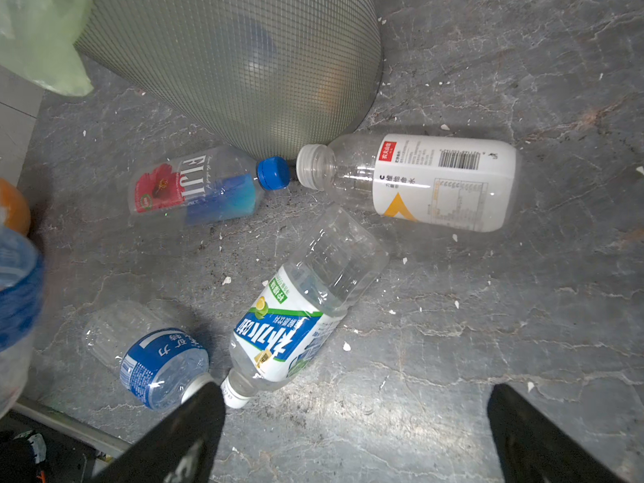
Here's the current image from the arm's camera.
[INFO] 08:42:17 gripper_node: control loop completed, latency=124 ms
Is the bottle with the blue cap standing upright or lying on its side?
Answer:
Lying on its side
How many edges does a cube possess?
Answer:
Twelve edges
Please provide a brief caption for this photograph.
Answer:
Plastic bottles scattered beside a mesh container
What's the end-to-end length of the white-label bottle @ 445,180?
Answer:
18.6 centimetres
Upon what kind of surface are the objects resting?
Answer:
A grey floor with crack-like markings
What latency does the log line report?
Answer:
124 ms
